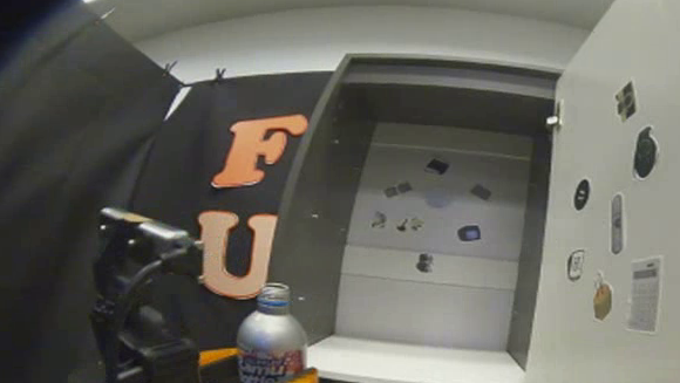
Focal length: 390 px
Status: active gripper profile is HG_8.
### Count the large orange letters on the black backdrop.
There are two large orange letters.

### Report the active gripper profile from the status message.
The active gripper profile is HG_8.

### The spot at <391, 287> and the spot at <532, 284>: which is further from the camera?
spot at <391, 287>

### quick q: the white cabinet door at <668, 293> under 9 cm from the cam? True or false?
false

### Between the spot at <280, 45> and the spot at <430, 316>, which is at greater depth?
spot at <280, 45>

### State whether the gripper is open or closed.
Closed around a bottle

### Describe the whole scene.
An open cabinet with a dark frame and a pale interior stands in front of a black backdrop with large orange letters. Small pictures or stickers are stuck on the back of the cabinet and on its open white door. A silvery bottle without a cap is in the foreground, between orange gripper fingers.

